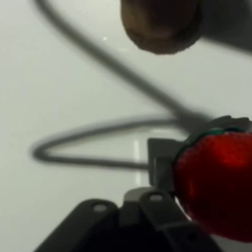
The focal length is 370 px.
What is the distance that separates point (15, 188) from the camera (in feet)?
0.714

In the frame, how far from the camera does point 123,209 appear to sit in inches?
5.04

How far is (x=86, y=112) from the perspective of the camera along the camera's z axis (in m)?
0.186

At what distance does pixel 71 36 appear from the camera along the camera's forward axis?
6.76 inches

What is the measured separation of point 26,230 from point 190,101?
5.17 inches

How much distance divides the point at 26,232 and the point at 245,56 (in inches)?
6.49

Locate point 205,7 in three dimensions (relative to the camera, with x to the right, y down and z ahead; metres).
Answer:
(0.034, -0.050, 0.153)

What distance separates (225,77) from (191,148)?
3.6 cm

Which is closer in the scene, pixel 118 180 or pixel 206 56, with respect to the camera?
pixel 206 56

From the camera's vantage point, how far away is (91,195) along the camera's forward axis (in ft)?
0.681

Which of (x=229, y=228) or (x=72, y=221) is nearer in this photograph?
(x=72, y=221)

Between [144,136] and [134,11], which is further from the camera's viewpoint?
[144,136]

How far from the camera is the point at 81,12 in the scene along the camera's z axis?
166 millimetres

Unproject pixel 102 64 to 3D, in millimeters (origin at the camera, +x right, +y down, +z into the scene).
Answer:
(-11, -29, 174)

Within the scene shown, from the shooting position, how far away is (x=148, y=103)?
0.580 feet

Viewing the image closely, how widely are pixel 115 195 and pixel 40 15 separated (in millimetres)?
100

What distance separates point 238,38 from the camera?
0.155m
